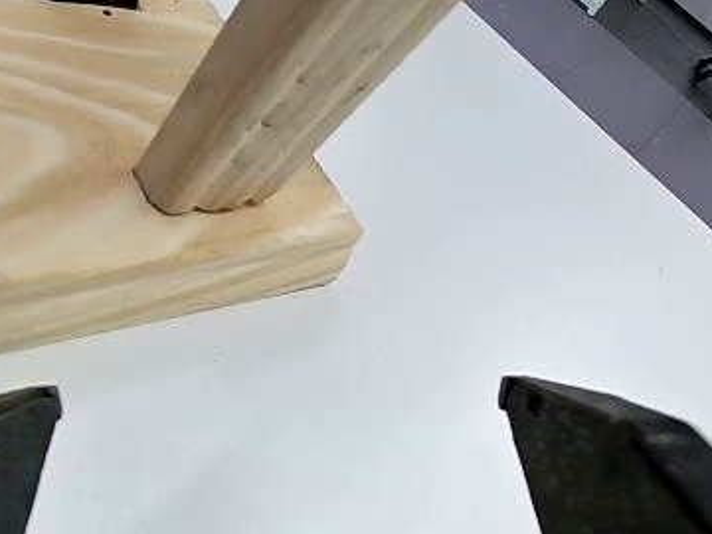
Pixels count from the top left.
Which of these is closer to the viewer: the surface at 82,151 or the surface at 295,305? Use a full sentence.
Of the surface at 82,151 and the surface at 295,305, the lower depth value goes to the surface at 82,151.
Would you say the surface at 222,323 is behind the surface at 560,105, depth-wise, from the camera's view?
no
Compute the depth of the surface at 206,378 in camera coordinates. No need to be exact. Use a full sentence.
Seen from the camera, the surface at 206,378 lies at a depth of 7in.
Please tell me the depth of the surface at 382,471 as seen from the camera. No need to be exact. Use a full sentence.
In camera coordinates, the surface at 382,471 has a depth of 7in.
Taking depth into account, what's the distance between the surface at 222,323 and the surface at 295,305? No need to be exact. Use a full sentence.
The distance separating the surface at 222,323 and the surface at 295,305 is roughly 1in.
Roughly how far is the surface at 560,105 from the surface at 657,517 in the actual scene? No need to be exact. Tell me briefly.
Straight-line distance, the surface at 560,105 to the surface at 657,517: 14in.
Taking depth into account, what's the distance between the surface at 82,151 and the surface at 206,378? No need to be exact. Use a full sentence.
Taking depth into account, the surface at 82,151 and the surface at 206,378 are 3in apart.
